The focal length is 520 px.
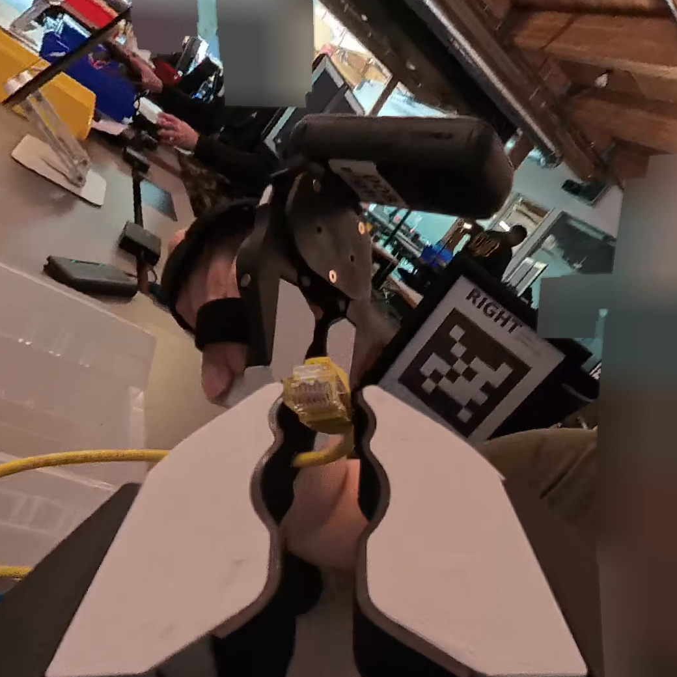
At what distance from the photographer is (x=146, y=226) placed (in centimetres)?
120.0

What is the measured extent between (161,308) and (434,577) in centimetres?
85.7

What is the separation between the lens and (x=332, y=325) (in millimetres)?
274

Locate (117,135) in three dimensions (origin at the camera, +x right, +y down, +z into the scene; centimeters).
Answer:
(-63.9, -56.7, 163.0)

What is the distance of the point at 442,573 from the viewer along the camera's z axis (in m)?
0.072

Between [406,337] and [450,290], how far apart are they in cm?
10.1

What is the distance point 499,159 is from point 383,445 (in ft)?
0.550

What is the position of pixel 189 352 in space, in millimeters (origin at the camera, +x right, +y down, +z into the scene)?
(-207, 25, 736)

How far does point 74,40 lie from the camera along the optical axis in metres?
2.203

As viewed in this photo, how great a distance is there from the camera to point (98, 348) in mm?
451

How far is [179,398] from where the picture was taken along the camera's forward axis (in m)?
0.608

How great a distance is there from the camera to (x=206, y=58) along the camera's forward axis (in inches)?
111.40

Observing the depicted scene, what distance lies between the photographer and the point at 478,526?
0.081m

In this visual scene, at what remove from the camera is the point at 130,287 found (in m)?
0.817

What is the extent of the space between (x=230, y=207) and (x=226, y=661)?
0.250 meters

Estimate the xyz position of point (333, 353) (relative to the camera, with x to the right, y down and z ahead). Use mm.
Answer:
(-2, 10, 270)
